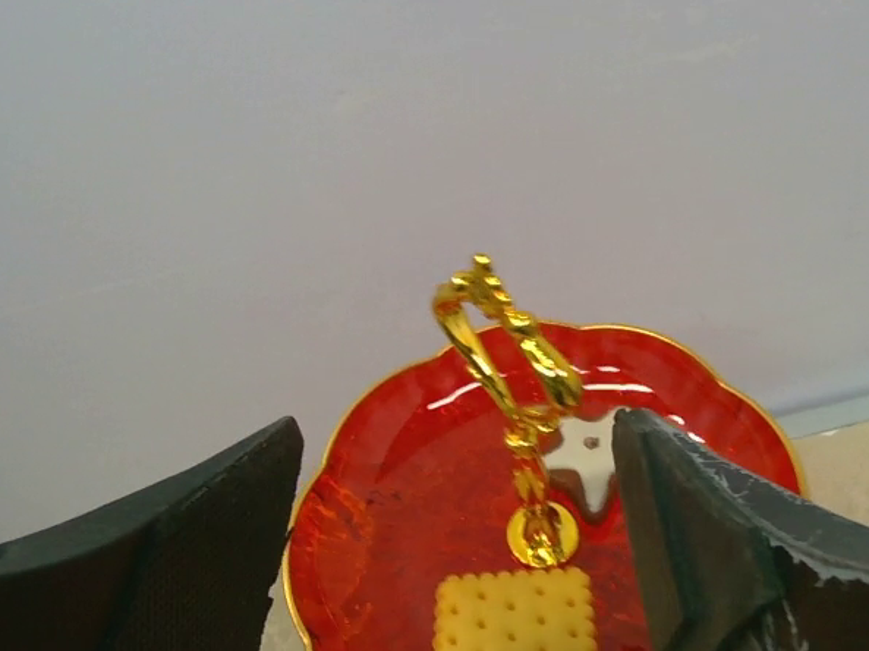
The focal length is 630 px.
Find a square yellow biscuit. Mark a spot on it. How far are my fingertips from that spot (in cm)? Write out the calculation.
Where the fingertips would meet: pixel (467, 423), depth: about 14.8 cm
Square yellow biscuit: pixel (515, 622), depth: about 18.0 cm
Ahead = object depth - fingertip depth = 18.0 - 14.8 = 3.2 cm
Right of the fingertips: about 1.2 cm
Down from the fingertips: about 6.3 cm
Straight-line distance = sqrt(ahead^2 + right^2 + down^2) = sqrt(3.2^2 + 1.2^2 + 6.3^2) = 7.2 cm
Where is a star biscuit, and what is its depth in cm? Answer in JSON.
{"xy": [583, 455], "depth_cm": 21.8}
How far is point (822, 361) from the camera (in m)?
0.469
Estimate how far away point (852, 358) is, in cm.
47.1
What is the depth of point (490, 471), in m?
0.223
